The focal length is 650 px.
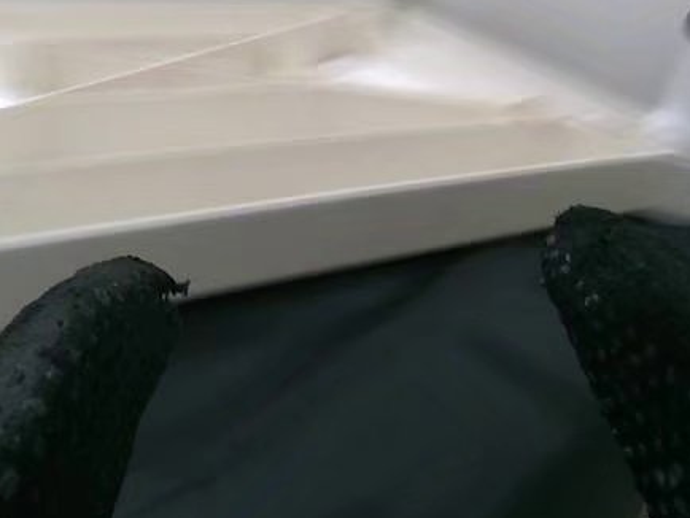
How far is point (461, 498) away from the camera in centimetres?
16.7

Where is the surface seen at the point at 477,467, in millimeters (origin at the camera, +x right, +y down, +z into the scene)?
(35, 55, 175)

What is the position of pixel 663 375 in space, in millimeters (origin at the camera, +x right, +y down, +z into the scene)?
(36, 13, 74)

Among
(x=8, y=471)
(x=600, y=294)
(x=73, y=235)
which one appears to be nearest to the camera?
(x=8, y=471)

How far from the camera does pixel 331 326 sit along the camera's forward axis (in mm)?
208

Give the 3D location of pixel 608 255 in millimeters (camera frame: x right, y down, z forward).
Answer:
(34, -1, 85)

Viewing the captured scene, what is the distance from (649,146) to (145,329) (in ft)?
0.907

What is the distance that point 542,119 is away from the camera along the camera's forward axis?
0.313 m

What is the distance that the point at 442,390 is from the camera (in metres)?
0.195

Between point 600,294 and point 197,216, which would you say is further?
point 197,216

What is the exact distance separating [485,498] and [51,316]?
0.424 ft

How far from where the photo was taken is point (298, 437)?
0.173 m

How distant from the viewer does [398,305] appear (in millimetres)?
220

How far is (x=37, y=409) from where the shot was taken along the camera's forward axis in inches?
2.45

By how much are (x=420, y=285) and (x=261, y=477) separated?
9.4 cm

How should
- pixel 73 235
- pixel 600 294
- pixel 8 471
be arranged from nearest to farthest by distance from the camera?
1. pixel 8 471
2. pixel 600 294
3. pixel 73 235

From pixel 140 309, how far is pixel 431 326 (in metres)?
0.141

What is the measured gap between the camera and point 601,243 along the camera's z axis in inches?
3.43

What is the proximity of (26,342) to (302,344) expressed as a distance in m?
0.134

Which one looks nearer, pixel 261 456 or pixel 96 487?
pixel 96 487

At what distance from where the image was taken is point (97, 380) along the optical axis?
0.073 m
